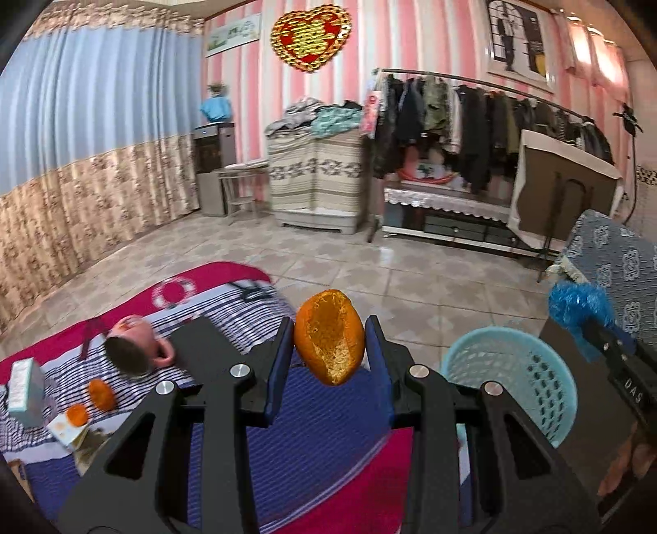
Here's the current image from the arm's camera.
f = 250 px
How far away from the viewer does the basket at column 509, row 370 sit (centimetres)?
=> 35.3 centimetres
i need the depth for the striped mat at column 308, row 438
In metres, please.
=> 0.215 metres
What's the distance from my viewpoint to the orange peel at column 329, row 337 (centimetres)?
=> 10.8 centimetres
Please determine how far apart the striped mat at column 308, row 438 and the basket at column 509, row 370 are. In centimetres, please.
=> 38.7 centimetres
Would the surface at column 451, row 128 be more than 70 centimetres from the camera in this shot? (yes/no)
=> yes
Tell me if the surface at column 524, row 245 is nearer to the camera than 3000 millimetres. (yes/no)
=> yes
